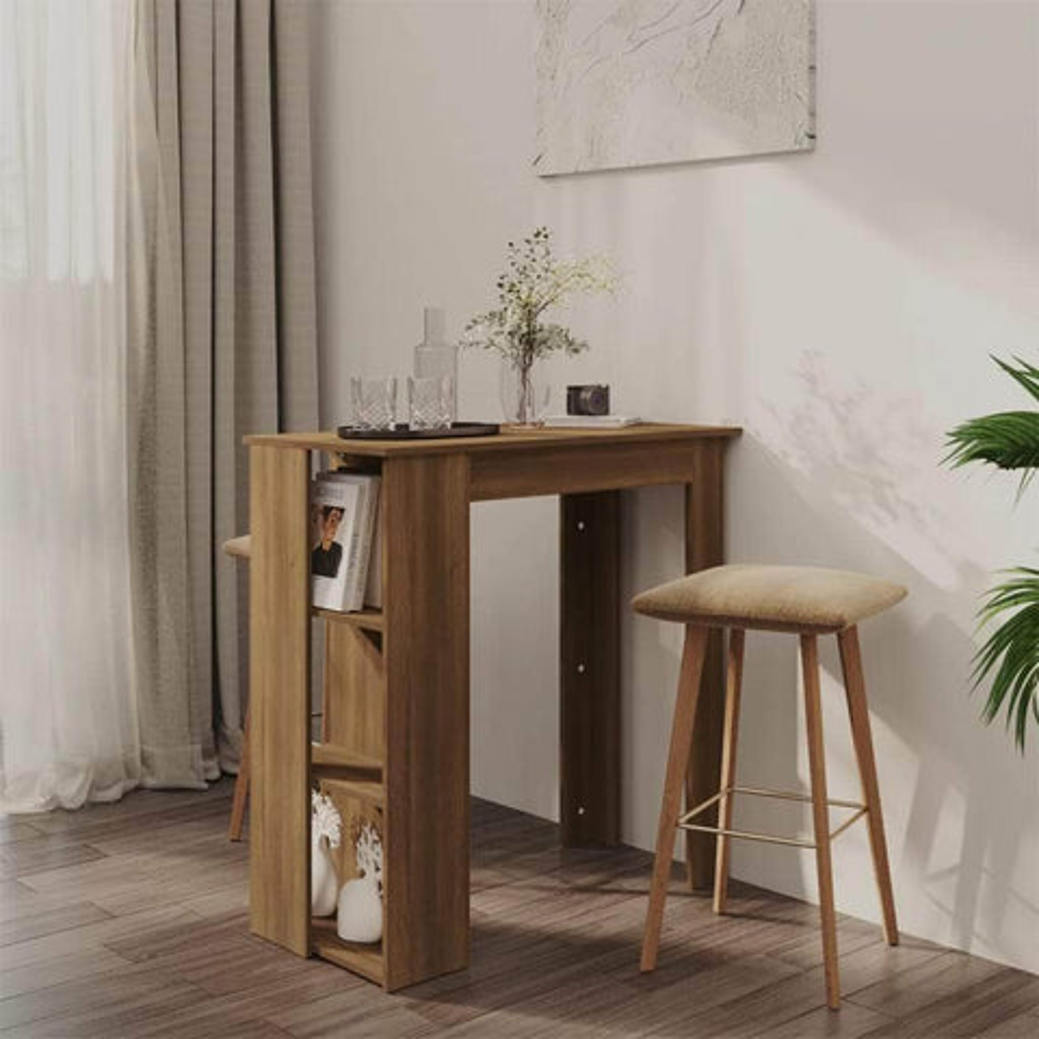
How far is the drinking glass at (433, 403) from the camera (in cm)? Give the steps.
Edges: (430, 376), (430, 430)
True size ≈ 9.6 cm
Apparent size = 430 - 376 = 54 px
Focal length ≈ 1650 px
Distance = focal length * true size / apparent size = 1650 * 9.6 / 54 = 293.3 cm
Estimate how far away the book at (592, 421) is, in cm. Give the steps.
Edges: (543, 421), (640, 421)
True size ≈ 19.1 cm
Apparent size = 640 - 543 = 97 px
Distance = focal length * true size / apparent size = 1650 * 19.1 / 97 = 324.9 cm
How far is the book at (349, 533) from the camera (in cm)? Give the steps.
Edges: (346, 473), (338, 612)
True size ≈ 23.7 cm
Apparent size = sqrt((346 - 338)^2 + (612 - 473)^2) = 139 px
Distance = focal length * true size / apparent size = 1650 * 23.7 / 139 = 281.3 cm
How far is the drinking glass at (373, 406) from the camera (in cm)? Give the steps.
Edges: (373, 376), (373, 429)
True size ≈ 9.5 cm
Apparent size = 429 - 376 = 53 px
Distance = focal length * true size / apparent size = 1650 * 9.5 / 53 = 295.8 cm
